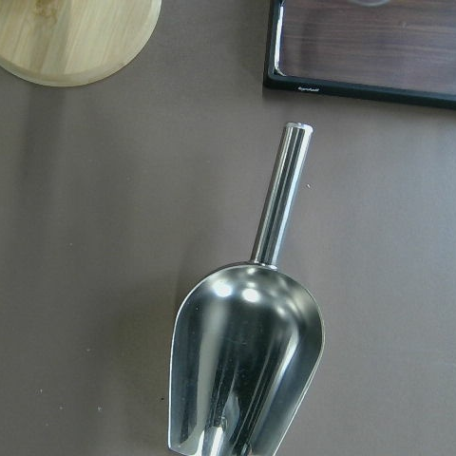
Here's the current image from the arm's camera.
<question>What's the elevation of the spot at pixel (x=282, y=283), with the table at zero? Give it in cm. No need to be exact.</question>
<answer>4</answer>
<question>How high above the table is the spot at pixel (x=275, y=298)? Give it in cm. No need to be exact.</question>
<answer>4</answer>
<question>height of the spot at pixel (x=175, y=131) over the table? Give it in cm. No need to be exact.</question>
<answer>0</answer>
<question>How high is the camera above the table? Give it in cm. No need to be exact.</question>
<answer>33</answer>
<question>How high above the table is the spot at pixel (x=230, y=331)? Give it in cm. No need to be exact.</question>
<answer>3</answer>
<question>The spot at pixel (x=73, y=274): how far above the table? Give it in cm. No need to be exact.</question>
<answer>0</answer>
